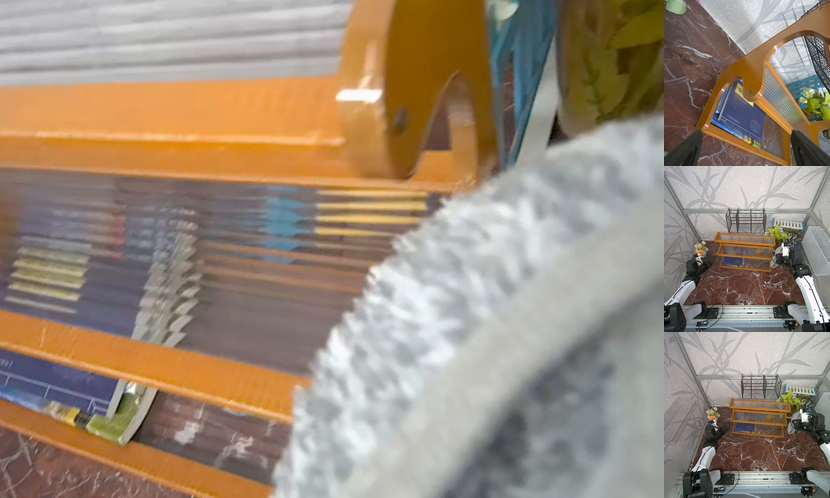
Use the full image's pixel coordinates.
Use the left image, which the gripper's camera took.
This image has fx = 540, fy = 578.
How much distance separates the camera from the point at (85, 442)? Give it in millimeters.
438 millimeters
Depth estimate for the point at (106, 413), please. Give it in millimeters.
424 millimeters
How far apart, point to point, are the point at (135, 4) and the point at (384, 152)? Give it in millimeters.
128 millimeters
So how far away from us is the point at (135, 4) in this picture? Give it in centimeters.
20.0 centimeters
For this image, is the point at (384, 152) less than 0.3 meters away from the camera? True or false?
true
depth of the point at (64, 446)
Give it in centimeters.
44.3 centimeters
